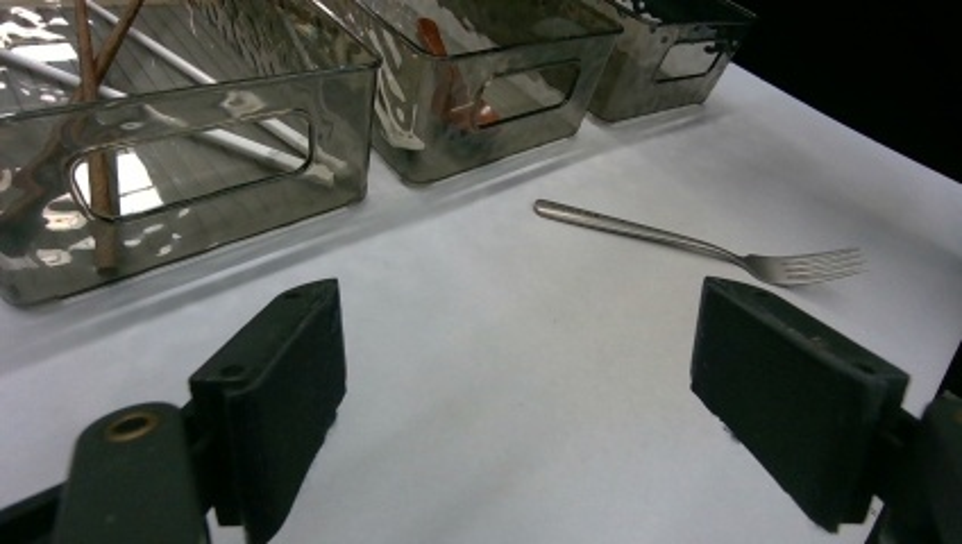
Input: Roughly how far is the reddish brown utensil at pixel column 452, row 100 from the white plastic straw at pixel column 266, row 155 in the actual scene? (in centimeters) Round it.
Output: 10 cm
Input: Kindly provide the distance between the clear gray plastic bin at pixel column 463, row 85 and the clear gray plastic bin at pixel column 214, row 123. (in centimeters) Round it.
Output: 12 cm
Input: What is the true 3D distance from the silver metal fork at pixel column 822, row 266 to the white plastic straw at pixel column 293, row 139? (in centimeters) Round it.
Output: 31 cm
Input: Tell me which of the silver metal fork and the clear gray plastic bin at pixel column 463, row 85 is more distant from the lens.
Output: The silver metal fork
